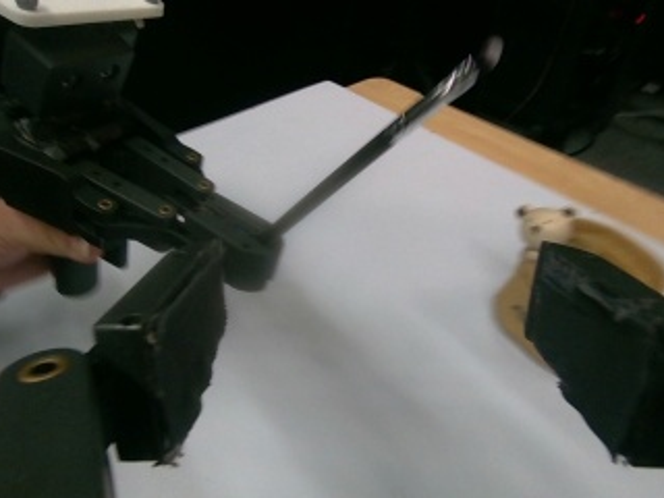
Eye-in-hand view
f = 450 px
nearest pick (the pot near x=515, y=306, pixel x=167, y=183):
pixel x=167, y=183
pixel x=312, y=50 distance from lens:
135.4 centimetres
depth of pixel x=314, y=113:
56.9 centimetres
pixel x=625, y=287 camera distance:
7.9 centimetres
